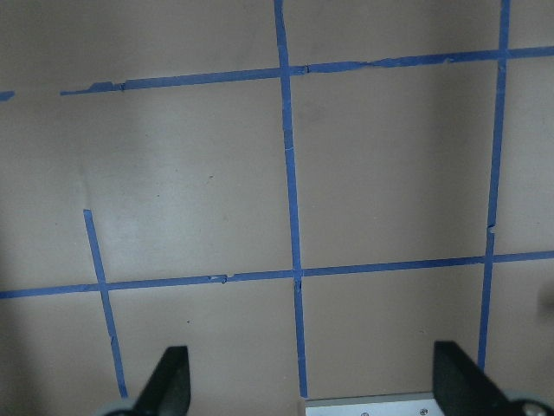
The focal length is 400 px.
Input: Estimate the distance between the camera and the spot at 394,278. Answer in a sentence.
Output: I'd estimate 505 mm.
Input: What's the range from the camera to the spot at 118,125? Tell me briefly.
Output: Close to 456 mm.
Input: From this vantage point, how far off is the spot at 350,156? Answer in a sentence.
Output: It's 465 mm away.
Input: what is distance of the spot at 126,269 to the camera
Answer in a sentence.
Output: That's 502 mm.
